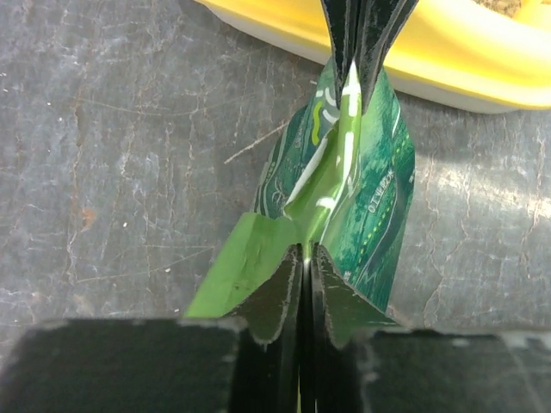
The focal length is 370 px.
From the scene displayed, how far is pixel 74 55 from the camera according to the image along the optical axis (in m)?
0.378

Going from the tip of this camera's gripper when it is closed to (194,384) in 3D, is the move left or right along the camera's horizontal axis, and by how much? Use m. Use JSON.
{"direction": "left", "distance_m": 0.020}

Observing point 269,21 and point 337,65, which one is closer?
point 337,65

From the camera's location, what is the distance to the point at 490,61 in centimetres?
21.9

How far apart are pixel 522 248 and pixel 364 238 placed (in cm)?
19.2

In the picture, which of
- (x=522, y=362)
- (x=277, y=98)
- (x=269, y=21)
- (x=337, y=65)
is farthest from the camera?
(x=277, y=98)

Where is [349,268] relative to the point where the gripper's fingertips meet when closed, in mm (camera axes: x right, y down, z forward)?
(23, 12, 33)

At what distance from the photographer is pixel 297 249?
5.36 inches

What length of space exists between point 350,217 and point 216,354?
0.151 m

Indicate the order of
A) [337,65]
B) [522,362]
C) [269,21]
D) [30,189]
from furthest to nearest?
[30,189] > [269,21] > [337,65] > [522,362]

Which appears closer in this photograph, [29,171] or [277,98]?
[277,98]

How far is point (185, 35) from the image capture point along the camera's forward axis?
363 mm

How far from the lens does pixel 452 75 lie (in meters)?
0.233

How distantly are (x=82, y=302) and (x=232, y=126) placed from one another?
0.204 metres

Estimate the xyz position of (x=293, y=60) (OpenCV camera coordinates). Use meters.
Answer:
(0.017, -0.135, 0.343)

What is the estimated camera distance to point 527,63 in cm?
21.3

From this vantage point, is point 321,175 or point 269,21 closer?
point 321,175

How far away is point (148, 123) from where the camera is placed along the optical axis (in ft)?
1.171

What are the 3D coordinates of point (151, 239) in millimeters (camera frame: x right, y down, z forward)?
(-108, 29, 341)

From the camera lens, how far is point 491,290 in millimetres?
290

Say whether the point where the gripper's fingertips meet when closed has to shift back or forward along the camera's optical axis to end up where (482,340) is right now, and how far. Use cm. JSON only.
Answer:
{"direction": "back", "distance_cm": 11.7}

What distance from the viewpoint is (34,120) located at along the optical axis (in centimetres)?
37.5

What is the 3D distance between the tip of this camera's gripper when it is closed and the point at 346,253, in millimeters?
38

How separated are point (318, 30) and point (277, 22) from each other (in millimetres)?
30

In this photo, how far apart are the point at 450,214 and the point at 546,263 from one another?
8.8cm

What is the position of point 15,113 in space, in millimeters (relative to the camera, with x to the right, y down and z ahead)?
(-246, -89, 379)

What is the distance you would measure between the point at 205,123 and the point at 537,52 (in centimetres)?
26.3
